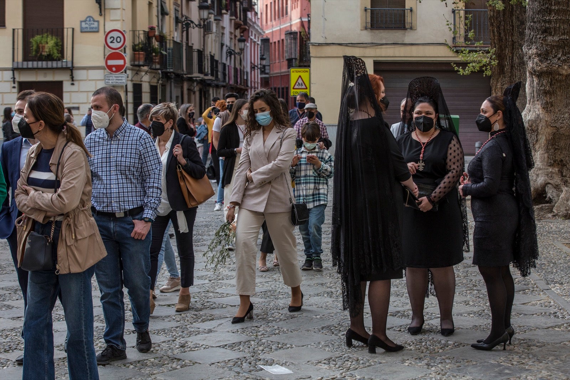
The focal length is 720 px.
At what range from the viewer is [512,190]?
5.31 meters

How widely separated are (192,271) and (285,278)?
2.93 ft

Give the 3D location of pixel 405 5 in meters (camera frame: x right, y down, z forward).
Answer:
(4.59, -7.03, 27.64)

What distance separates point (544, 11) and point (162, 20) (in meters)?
24.1

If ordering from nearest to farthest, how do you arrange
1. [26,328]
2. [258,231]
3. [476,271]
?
[26,328]
[258,231]
[476,271]

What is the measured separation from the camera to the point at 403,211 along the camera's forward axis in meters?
5.61

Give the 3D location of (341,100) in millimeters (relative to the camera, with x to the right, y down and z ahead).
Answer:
(414, -652, 5277)

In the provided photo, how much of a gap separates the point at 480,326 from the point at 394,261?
1.24m

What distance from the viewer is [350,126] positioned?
5172mm

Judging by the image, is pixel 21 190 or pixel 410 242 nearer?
pixel 21 190

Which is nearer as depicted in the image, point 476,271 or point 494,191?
point 494,191

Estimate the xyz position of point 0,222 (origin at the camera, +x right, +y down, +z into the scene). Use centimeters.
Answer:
(-202, 23, 515)

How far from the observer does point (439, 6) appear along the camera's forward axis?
27422 mm

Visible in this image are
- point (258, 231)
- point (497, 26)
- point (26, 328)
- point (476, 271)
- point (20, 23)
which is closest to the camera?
point (26, 328)

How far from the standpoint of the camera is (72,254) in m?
3.97

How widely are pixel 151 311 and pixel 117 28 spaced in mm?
22094

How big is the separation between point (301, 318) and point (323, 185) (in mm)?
2463

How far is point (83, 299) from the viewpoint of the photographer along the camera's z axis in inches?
160

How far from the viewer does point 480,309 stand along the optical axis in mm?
6422

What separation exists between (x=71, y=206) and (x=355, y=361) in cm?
223

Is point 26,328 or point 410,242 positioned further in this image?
point 410,242

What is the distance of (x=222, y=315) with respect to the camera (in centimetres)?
636

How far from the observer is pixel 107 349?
503 centimetres
